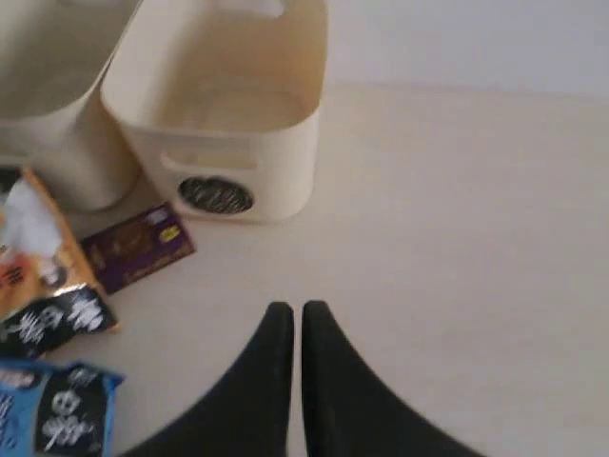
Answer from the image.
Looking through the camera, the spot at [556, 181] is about 50.7 cm away.
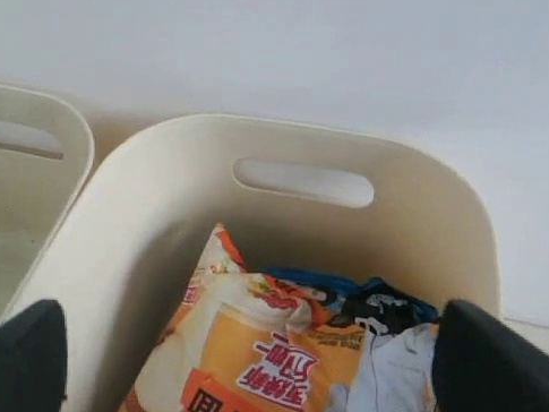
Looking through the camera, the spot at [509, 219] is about 28.5 cm away.
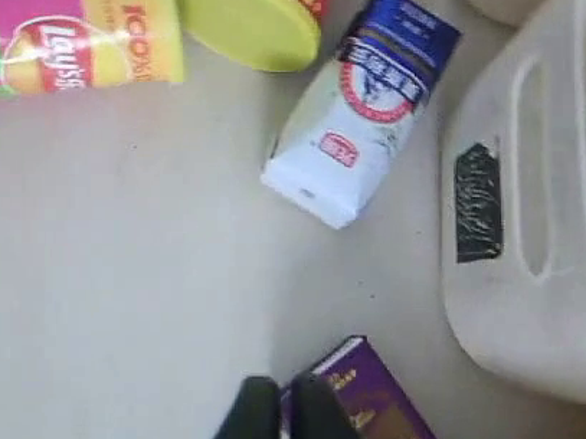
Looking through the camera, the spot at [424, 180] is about 36.2 cm away.
